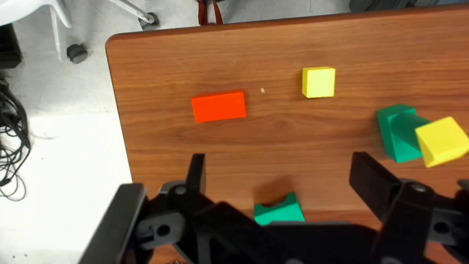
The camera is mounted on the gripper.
<question>Say the depth of the orange block. Roughly is fine.</question>
<answer>The orange block is at a depth of 30 cm.</answer>
<question>The orange block, length end to end? Roughly is fine.</question>
<answer>A ruler laid along the orange block would read about 6 cm.</answer>
<question>Is the breadth of the orange block smaller than 5 cm? Write 1 for yes and 0 for no.</question>
<answer>1</answer>
<question>The orange block near [220, 106] is how far from the table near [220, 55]? Roughly is fine.</question>
<answer>The Euclidean distance from the table to the orange block measures 7 cm.</answer>
